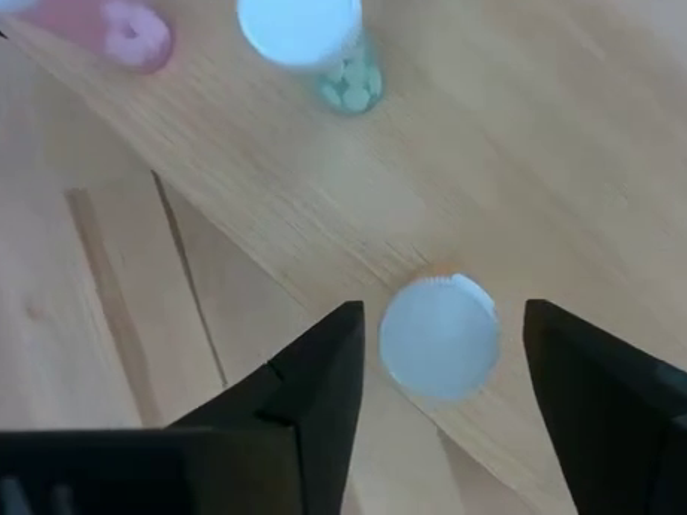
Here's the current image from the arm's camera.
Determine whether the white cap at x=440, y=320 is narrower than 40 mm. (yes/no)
yes

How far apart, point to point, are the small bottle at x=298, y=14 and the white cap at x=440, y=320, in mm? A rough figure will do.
72

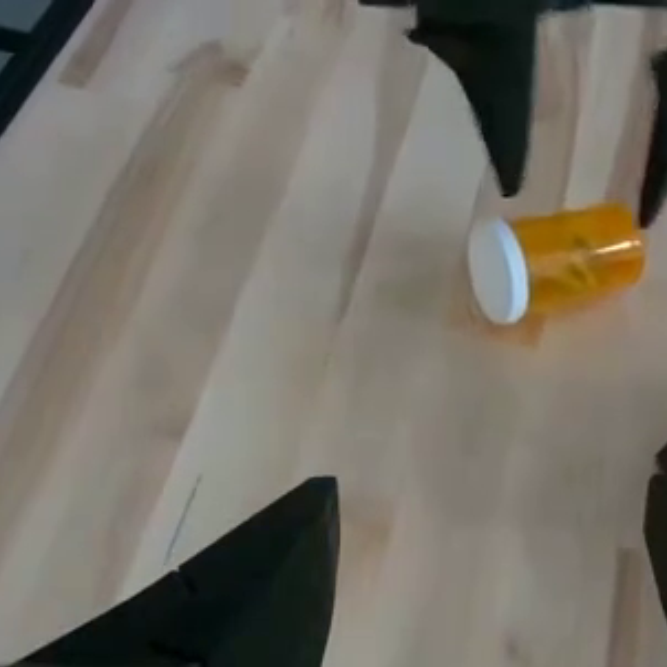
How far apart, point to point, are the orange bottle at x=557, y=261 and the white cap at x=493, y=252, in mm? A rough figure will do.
27

